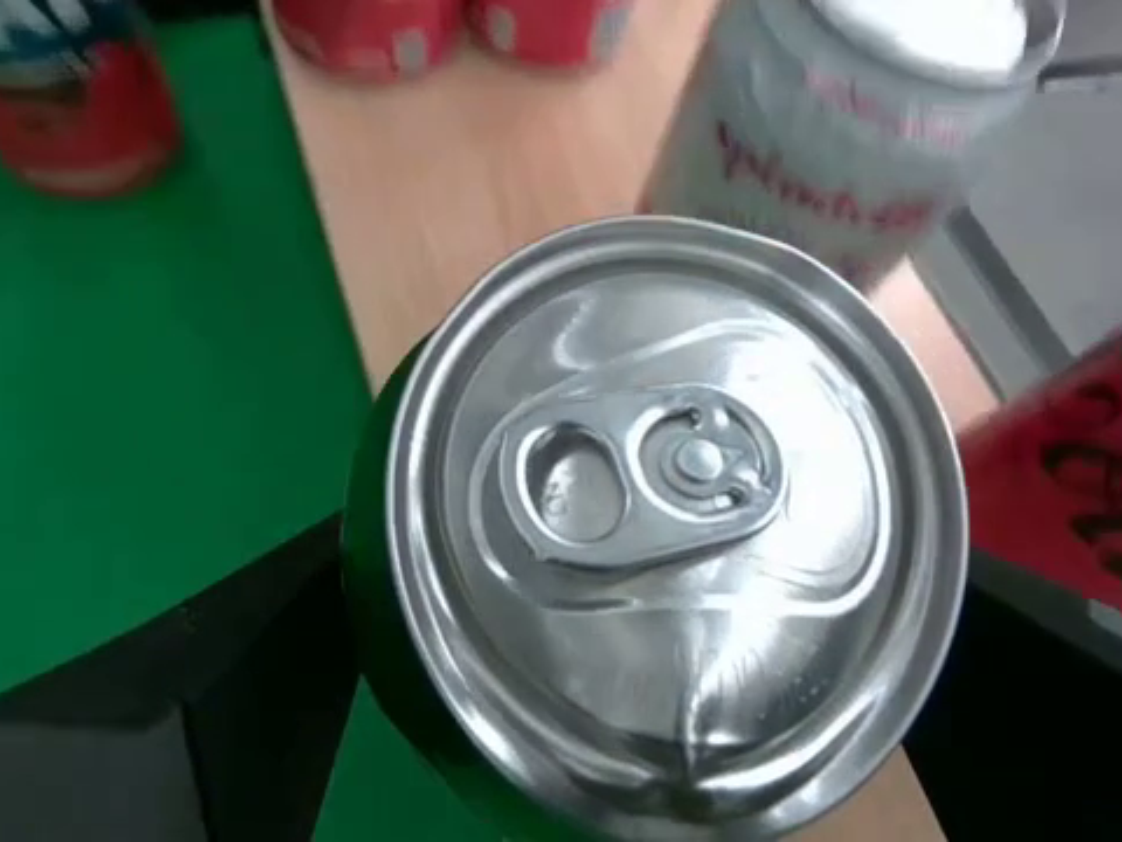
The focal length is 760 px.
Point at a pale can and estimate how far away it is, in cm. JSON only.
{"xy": [847, 104], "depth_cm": 13.3}
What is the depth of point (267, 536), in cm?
23.5
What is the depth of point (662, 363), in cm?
7.8
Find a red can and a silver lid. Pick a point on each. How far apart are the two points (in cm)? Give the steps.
Red can: at (375, 38), depth ≈ 24.2 cm
Silver lid: at (681, 529), depth ≈ 7.0 cm
Difference across the image ≈ 14.8 cm
Depth difference = 24.2 − 7.0 = 17.2 cm
Total distance = √(difference across the image² + depth difference²) = √(14.8² + 17.2²) = 22.7 cm
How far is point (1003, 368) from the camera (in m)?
1.395
